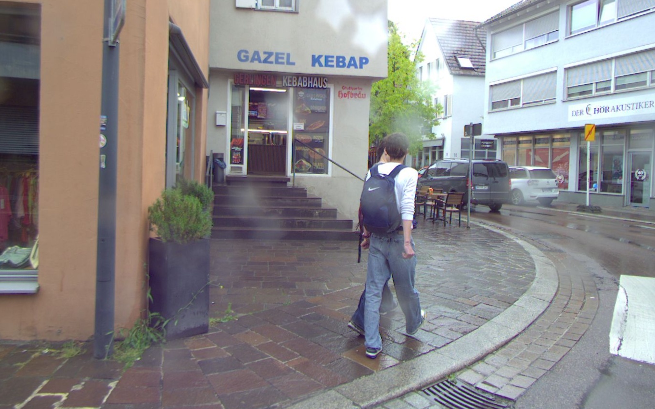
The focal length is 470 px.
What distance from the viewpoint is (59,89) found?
3.66 m

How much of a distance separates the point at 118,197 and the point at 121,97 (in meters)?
0.79

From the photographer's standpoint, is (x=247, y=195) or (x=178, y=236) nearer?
(x=178, y=236)

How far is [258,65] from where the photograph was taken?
10.6 metres

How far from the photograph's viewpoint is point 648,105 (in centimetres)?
1800

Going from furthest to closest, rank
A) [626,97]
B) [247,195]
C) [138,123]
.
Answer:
[626,97], [247,195], [138,123]

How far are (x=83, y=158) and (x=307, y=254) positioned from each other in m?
6.06

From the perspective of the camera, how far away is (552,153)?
81.1ft

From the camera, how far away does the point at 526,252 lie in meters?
8.81

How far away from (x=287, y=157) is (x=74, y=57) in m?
7.60

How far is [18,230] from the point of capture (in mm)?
5564

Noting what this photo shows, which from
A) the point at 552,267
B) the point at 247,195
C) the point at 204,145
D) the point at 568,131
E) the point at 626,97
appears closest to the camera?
the point at 552,267

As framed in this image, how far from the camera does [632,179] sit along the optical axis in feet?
73.0

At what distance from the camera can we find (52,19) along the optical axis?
3.58 metres

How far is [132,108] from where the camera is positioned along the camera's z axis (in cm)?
376

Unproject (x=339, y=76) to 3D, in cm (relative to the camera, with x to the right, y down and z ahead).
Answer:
(28, -295, 1123)

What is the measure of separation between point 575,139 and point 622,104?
3.44 meters

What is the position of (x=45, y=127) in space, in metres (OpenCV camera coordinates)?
(-2.26, -0.59, 3.64)

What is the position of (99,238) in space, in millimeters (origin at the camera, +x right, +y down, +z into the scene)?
(-1723, 246, 3503)

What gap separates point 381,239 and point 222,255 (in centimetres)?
791

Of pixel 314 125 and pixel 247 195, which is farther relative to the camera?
pixel 314 125

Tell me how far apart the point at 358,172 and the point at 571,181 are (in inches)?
847

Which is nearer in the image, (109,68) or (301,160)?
(109,68)
